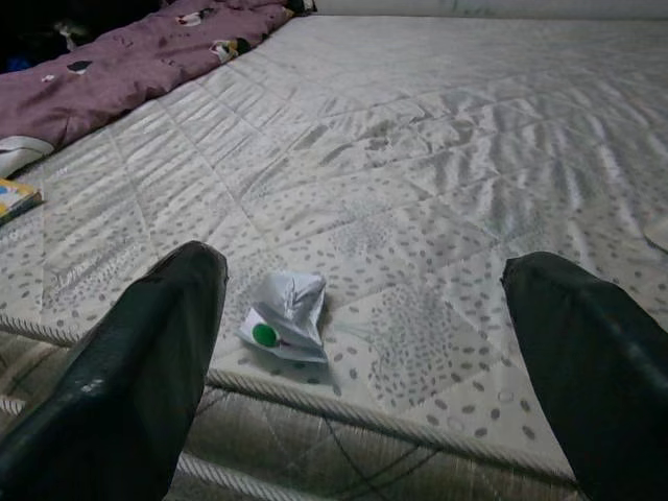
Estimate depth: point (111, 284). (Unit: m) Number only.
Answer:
0.381
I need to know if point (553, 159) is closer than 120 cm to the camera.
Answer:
Yep
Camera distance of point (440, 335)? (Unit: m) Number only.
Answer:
0.316
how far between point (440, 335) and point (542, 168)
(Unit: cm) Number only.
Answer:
31.1
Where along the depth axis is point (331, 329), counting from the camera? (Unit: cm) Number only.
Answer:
32.6
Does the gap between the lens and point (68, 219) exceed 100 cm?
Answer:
Nope
